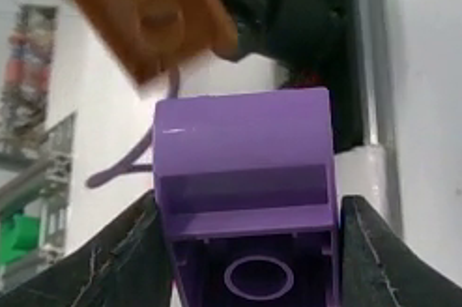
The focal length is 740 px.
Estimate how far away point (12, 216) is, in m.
1.031
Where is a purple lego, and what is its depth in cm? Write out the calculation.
Pixel: (244, 161)
Edges: (164, 226), (337, 212)
Span in pixels = √((337 − 164)² + (226 − 212)²) = 174 px
Actual span ≈ 3.1 cm
Depth = focal length × actual span / span in pixels = 740 × 3.1 / 174 = 13.2 cm
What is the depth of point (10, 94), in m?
2.176
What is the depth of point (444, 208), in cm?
44.4
